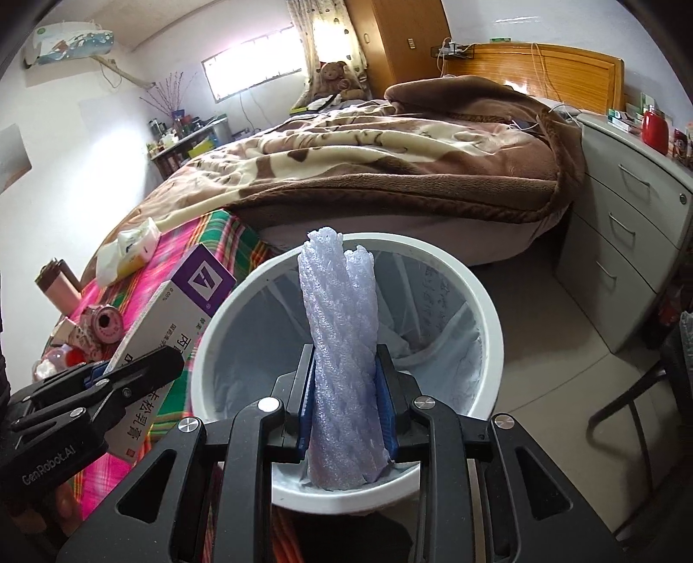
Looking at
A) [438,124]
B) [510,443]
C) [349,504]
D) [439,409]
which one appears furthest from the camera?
[438,124]

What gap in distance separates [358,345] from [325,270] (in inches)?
1.32

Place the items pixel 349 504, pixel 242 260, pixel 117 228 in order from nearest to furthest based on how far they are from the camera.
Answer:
pixel 349 504
pixel 242 260
pixel 117 228

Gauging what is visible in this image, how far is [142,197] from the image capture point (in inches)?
66.90

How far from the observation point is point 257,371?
249mm

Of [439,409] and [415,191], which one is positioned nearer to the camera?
[439,409]

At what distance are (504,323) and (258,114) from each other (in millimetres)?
2639

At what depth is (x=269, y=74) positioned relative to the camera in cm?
187.7

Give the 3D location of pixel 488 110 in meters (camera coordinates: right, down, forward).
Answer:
(0.489, -0.584, 0.631)

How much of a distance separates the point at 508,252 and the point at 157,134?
290.0 centimetres

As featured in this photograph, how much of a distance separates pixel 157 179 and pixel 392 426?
2708mm

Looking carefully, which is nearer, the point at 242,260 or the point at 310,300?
the point at 310,300

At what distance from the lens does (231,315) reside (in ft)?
0.785

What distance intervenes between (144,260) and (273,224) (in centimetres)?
25.9

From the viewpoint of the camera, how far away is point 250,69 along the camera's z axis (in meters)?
1.804

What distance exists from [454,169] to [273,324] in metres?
0.493

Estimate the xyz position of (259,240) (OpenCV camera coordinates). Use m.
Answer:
(-0.157, -0.093, 0.499)

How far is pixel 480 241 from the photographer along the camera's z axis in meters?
0.516

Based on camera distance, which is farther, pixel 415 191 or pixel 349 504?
pixel 415 191

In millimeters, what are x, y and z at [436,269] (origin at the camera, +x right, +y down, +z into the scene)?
(83, -16, 218)

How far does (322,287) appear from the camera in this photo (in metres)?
0.106

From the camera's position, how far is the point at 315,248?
0.116 meters

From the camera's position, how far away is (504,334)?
0.658 m
